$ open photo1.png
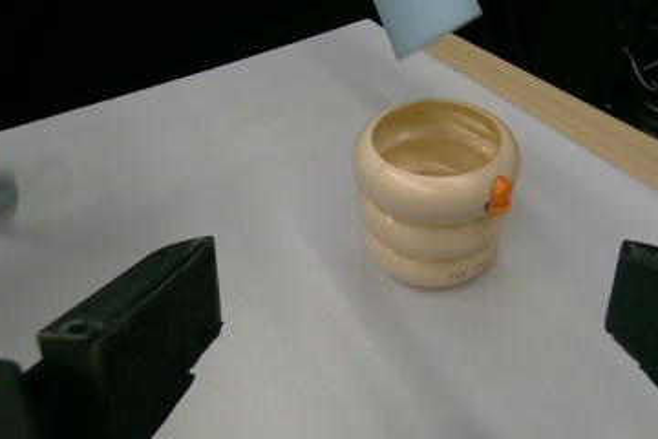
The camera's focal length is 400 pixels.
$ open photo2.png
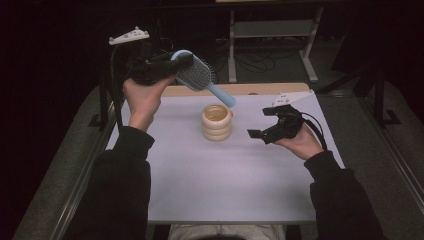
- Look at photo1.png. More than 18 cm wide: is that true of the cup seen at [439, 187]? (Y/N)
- N
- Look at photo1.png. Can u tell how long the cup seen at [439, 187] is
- 12.6 cm
